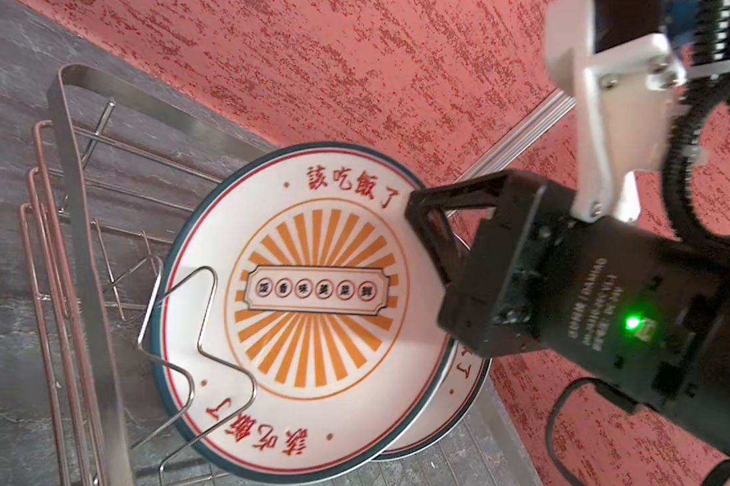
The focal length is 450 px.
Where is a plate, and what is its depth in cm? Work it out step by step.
Pixel: (321, 311)
Edge pixels: (265, 156), (328, 477)
Size in pixels = sqrt((328 - 265)^2 + (477 - 156)^2) = 327 px
Real size: about 17.9 cm
Distance = focal length * real size / size in pixels = 450 * 17.9 / 327 = 24.6 cm
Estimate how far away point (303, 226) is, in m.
0.27
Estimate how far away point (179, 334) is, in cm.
26.1
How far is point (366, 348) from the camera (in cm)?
24.2
